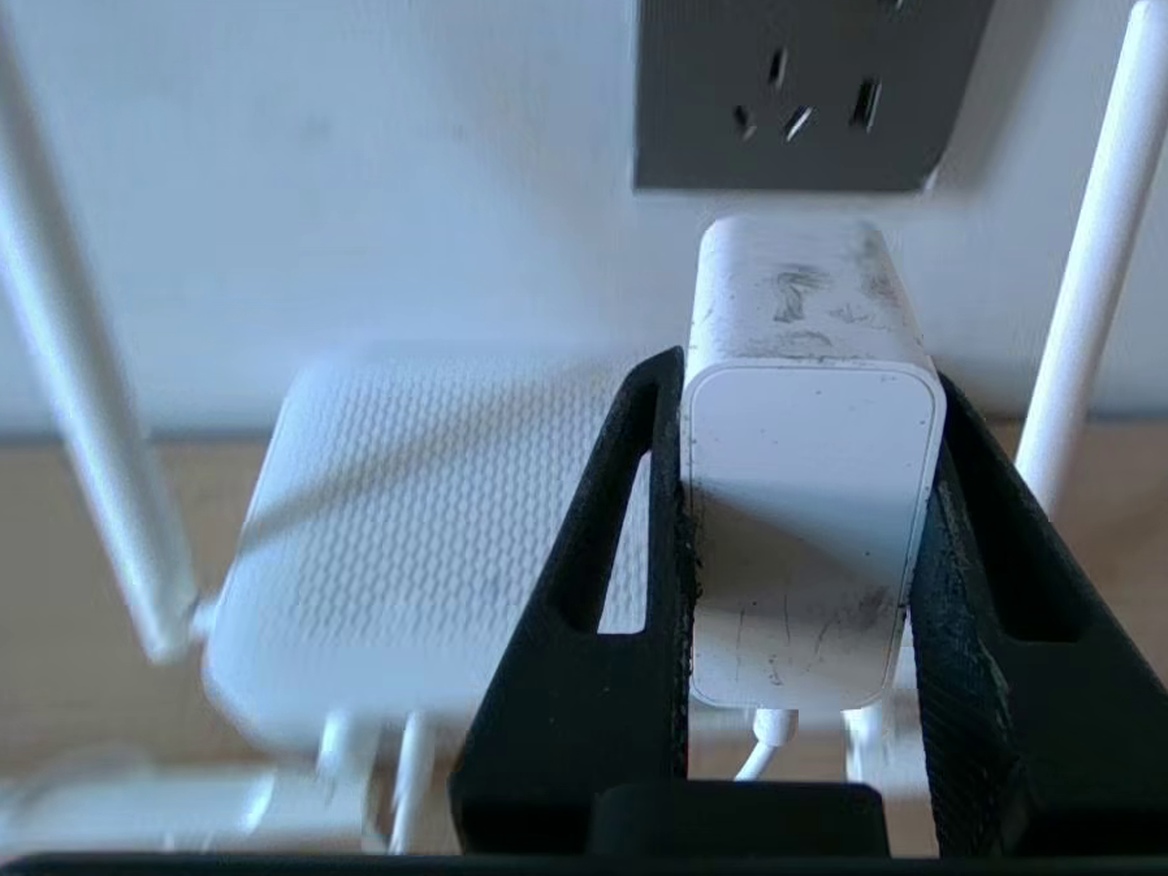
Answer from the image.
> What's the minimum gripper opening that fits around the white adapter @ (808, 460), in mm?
It measures about 30 mm.
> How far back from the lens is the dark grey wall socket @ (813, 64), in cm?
Roughly 22.3 cm from the viewpoint.
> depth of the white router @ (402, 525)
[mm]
Somewhere near 251 mm.
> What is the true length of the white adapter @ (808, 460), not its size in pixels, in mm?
About 70 mm, I think.
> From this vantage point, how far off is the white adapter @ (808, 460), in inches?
Maybe 3.9 in.
